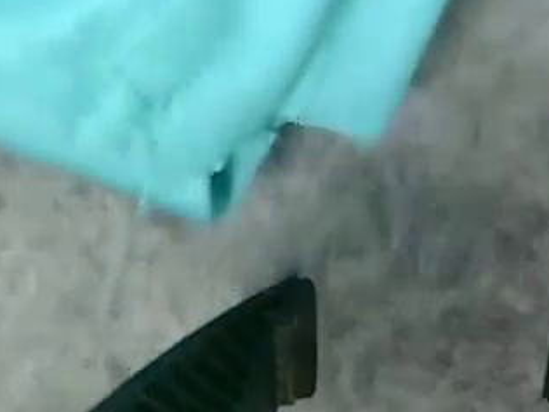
Depth reading at the spot at (544, 49) (m)? Leave out the unit. 0.116
Is the gap between the camera and the spot at (518, 312) smaller than 0.2 meters? Write 1 for yes and 0 for no. 1
Tell me the distance between the spot at (518, 312) and the spot at (172, 40). I need it in m. Leave out the unit. 0.070
Q: distance between the spot at (91, 136) and the spot at (544, 49) (m)? Leave out the unit. 0.069
Compute the depth of the spot at (412, 289) in camera coordinates. I need it in m. Leave out the unit. 0.127
Find the depth of the spot at (390, 214). I need it in m. Leave out the unit. 0.123
